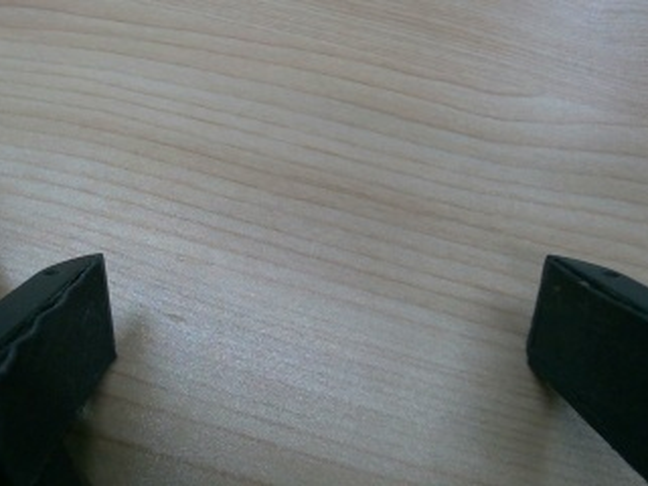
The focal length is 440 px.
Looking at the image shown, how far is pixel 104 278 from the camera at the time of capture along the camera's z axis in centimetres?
7.7

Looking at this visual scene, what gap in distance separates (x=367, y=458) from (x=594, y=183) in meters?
0.091

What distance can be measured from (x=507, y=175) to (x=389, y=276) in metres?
0.044

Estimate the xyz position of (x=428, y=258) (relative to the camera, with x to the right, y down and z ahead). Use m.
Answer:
(0.024, 0.004, 0.107)

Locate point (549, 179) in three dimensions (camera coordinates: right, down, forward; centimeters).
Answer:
(5.8, -1.7, 12.1)

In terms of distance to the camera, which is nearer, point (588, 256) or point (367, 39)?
point (588, 256)

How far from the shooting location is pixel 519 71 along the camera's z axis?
13.9 cm

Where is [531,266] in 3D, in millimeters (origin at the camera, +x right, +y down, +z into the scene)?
(48, 5, 108)

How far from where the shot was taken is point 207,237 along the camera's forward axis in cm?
10.5

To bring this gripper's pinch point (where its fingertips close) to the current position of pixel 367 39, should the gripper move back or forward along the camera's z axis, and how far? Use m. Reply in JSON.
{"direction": "forward", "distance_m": 0.029}

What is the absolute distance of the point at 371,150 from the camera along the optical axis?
12.1 centimetres

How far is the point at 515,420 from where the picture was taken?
0.301ft

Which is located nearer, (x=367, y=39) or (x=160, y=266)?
(x=160, y=266)

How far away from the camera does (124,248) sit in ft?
0.334

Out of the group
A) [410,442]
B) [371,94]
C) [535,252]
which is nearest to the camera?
[410,442]

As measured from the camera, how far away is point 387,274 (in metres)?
0.104

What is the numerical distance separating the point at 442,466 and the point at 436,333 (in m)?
0.026

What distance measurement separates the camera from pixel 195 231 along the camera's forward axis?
0.345 feet

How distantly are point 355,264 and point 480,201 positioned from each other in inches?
1.47

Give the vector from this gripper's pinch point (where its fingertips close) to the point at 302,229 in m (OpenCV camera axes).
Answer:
(-0.003, -0.010, -0.005)

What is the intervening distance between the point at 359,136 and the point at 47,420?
3.83 inches

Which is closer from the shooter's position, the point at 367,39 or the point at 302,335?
the point at 302,335

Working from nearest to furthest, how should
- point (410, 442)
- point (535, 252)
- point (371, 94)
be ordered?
point (410, 442) < point (535, 252) < point (371, 94)

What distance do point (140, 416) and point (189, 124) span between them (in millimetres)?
77

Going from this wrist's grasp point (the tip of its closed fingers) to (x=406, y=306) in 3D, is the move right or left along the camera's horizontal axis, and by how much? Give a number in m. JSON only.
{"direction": "right", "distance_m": 0.021}

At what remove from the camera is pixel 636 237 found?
0.374ft

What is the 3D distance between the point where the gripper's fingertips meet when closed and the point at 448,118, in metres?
0.058
